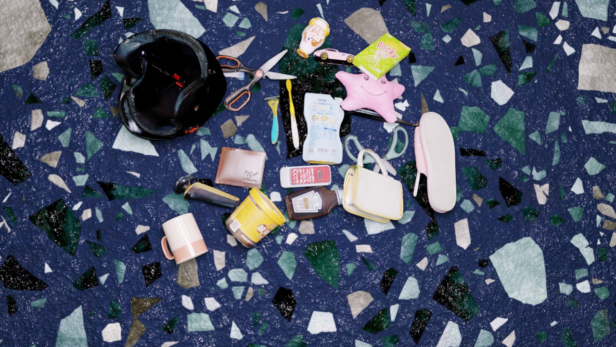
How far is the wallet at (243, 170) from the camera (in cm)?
116.2
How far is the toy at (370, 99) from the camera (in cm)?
118.9
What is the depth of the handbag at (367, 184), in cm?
114.6
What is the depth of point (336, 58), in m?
1.185
